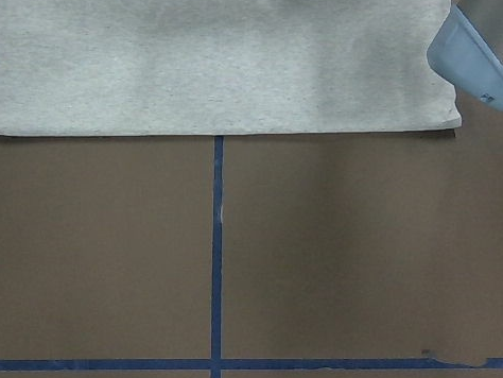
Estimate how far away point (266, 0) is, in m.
0.885
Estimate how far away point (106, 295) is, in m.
0.783
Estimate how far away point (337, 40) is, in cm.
87.6
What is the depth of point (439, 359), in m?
0.763
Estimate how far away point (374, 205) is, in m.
0.819
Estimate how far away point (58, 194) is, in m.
0.821
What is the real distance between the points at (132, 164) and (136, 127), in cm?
4.1
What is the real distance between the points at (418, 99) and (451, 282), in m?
0.206
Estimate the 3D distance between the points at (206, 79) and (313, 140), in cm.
14.2
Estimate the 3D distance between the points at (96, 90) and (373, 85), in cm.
32.0
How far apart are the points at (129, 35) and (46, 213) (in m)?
0.227
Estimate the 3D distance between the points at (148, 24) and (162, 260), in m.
0.278
